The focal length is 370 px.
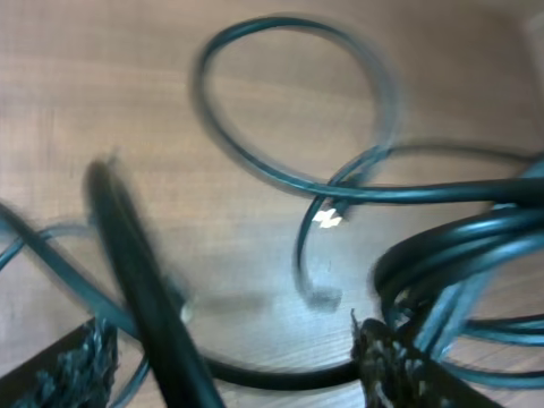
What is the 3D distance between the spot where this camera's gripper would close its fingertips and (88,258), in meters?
0.217

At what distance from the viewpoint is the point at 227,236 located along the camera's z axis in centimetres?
33.6

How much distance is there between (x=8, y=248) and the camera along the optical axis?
24.1cm

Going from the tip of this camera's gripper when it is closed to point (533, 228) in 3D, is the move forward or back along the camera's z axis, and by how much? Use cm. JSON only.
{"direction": "forward", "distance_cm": 1.9}

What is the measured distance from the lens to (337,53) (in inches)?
18.99

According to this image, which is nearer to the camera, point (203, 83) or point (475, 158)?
point (203, 83)

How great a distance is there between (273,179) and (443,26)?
0.487 meters

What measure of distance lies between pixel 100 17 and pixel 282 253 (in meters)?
0.277

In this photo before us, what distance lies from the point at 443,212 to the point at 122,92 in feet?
1.429

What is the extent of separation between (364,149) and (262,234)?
0.191 meters

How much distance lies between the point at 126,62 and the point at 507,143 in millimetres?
642

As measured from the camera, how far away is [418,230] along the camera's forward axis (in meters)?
0.486

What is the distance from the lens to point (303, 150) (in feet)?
1.350

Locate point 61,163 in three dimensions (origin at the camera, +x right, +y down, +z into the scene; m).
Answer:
(-0.164, -0.031, 0.273)

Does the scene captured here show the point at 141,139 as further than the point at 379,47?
No

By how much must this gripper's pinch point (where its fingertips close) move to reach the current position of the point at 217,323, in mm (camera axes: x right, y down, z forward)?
(-38, 68, 217)

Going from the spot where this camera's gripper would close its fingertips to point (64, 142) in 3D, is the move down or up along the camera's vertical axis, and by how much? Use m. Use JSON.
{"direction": "up", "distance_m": 0.083}

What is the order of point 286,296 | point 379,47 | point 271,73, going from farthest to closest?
point 379,47 → point 271,73 → point 286,296

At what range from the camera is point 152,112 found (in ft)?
1.065

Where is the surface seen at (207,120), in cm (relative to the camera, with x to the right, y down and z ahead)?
(-6.3, -8.1, 35.4)

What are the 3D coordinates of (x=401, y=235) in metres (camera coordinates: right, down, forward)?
(0.158, 0.038, 0.466)

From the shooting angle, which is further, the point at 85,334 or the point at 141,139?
the point at 141,139

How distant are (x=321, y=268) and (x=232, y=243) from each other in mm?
104

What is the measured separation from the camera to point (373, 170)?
0.466m

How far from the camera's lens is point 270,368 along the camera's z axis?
1.080 feet

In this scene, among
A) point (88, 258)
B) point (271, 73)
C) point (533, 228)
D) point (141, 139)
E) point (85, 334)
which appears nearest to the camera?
point (85, 334)

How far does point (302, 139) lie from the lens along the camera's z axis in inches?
16.31
